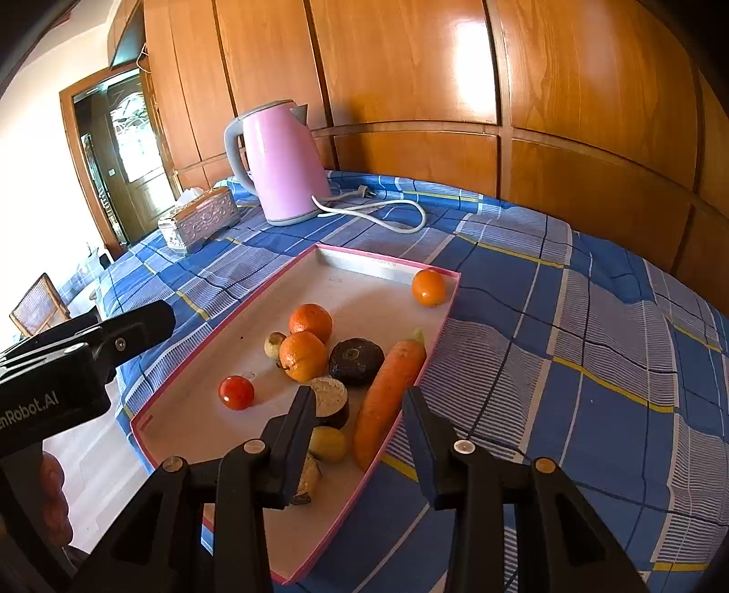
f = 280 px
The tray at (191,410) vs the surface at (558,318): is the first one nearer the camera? Yes.
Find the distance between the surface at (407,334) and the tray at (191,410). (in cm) 21.5
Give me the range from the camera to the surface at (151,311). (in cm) 9.9
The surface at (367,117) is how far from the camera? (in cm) 47.8
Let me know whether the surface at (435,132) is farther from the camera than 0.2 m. Yes.
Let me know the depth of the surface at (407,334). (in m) 0.257
